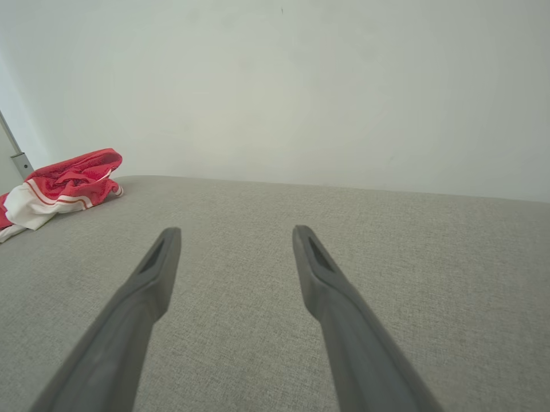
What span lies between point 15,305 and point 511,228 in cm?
49.9

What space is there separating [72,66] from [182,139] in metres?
0.394

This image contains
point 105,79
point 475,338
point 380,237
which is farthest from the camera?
point 105,79

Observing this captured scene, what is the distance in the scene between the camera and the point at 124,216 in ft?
1.254

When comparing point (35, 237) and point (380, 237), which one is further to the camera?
point (35, 237)

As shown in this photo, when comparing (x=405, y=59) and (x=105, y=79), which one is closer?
(x=405, y=59)

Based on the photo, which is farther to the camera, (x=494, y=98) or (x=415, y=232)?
(x=494, y=98)

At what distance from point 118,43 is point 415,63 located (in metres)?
0.636

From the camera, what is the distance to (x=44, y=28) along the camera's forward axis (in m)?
0.710

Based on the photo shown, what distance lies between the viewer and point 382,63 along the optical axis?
476 millimetres

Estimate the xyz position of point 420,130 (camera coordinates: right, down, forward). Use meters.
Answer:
(0.241, -0.124, 0.493)

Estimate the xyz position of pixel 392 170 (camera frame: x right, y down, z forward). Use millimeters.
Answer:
(213, -64, 536)

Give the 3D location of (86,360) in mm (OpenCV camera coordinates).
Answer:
(-41, 34, 54)

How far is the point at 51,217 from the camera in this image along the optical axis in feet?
1.376

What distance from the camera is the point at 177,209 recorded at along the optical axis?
387 mm

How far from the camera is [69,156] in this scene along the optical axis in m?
0.902

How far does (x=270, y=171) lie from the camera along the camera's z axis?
63.4 cm

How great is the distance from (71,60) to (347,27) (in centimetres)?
71.8

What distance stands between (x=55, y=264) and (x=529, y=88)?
66.7 centimetres

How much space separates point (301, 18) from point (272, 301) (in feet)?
1.564

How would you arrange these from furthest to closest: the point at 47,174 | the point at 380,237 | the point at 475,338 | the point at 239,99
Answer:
the point at 239,99 → the point at 47,174 → the point at 380,237 → the point at 475,338

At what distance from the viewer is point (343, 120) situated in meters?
0.532

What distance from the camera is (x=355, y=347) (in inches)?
2.63
